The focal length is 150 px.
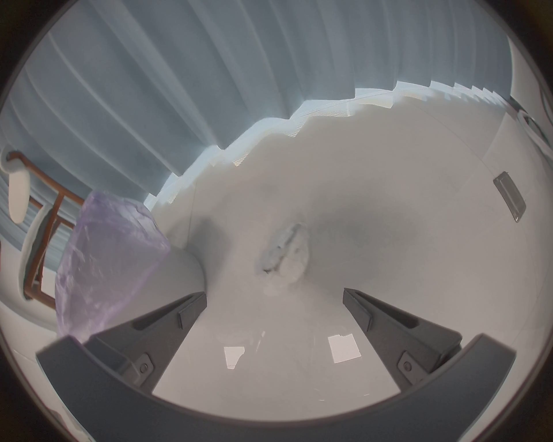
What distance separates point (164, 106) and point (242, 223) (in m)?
0.444

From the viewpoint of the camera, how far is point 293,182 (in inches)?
11.99

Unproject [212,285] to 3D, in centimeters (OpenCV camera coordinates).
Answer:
(-12.7, 12.9, 27.1)

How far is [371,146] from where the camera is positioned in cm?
26.6

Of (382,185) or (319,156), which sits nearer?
(382,185)

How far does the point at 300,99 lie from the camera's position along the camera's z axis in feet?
1.318

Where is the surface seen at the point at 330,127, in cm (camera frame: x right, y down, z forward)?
(14.3, -24.3, 33.5)

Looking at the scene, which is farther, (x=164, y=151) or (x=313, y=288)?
(x=164, y=151)

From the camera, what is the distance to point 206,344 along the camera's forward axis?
0.219 meters

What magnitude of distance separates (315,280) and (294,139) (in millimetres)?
346

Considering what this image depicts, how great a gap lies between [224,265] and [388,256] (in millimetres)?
287

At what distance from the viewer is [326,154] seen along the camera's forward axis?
303 millimetres

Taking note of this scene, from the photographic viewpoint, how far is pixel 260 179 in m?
0.349

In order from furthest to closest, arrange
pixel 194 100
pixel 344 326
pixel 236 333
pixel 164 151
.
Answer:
pixel 164 151, pixel 194 100, pixel 236 333, pixel 344 326

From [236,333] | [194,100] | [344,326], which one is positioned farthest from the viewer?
[194,100]

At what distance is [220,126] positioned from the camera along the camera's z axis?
38.0 centimetres

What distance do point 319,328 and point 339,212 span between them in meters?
0.183

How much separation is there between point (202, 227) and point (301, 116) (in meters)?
0.434

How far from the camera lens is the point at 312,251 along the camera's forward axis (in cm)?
23.0

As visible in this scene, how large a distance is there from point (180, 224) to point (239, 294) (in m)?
0.308

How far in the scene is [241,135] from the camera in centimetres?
44.1

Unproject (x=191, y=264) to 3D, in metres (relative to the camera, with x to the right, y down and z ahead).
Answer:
(-0.168, 0.085, 0.266)

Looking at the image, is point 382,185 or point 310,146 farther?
point 310,146
